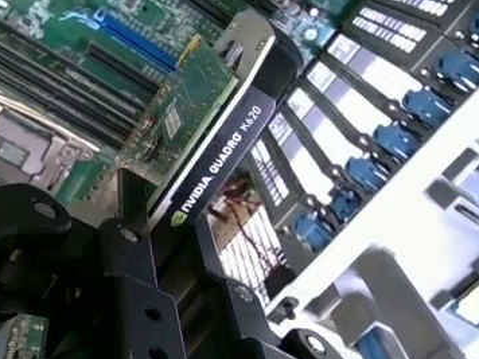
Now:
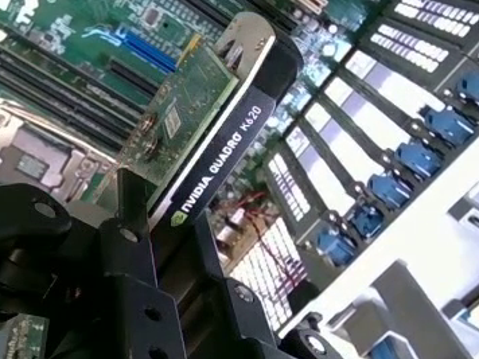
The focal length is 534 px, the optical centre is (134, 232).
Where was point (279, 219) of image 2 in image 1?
[261, 207]
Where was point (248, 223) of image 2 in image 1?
[230, 211]
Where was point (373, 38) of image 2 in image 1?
[355, 21]
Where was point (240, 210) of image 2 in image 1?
[222, 197]
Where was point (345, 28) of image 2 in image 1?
[327, 12]
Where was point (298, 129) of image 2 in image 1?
[280, 116]
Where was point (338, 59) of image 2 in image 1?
[320, 44]
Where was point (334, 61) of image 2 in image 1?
[316, 45]
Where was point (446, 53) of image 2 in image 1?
[423, 32]
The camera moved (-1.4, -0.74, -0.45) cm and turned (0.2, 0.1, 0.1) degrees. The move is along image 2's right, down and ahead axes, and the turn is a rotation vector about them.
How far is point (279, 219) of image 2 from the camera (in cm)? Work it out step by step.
Match in image 1: (261, 207)
Lens distortion: small
Corrected for the turn = (261, 207) rotated by (-0.2, -0.1, -0.1) degrees = (260, 209)
Disparity in x = 260 - 279 = -19 px
Pixels from centre = 260 - 134 = 126 px
Depth = (focal length * move right - pixels from centre * move ahead) / disparity = (534 * (-1.4) - 126 * (-0.45)) / (-19) = (-747.6 - (-56.7)) / (-19) = -690.9 / (-19) = 36.4 cm
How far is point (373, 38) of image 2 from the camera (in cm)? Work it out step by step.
Match in image 1: (355, 21)
Lens distortion: small
Corrected for the turn = (355, 21) rotated by (-0.2, -0.1, -0.1) degrees = (353, 23)
Disparity in x = 353 - 373 = -20 px
Pixels from centre = 353 - 134 = 219 px
Depth = (focal length * move right - pixels from centre * move ahead) / disparity = (534 * (-1.4) - 219 * (-0.45)) / (-20) = (-747.6 - (-98.55)) / (-20) = -649.05 / (-20) = 32.5 cm
